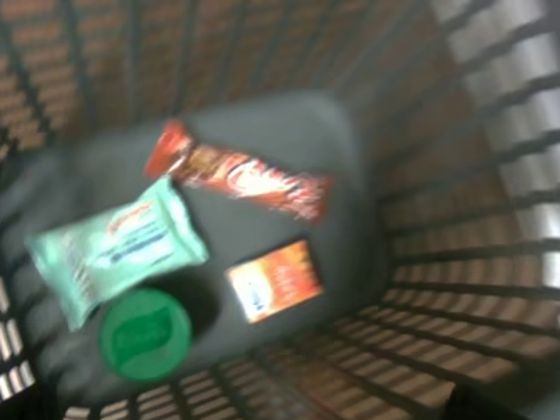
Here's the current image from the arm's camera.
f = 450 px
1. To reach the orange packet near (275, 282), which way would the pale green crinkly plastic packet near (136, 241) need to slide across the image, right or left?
right
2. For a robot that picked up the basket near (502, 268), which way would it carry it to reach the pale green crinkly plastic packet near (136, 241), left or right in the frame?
left
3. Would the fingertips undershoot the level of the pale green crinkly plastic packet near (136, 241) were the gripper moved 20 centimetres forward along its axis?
yes
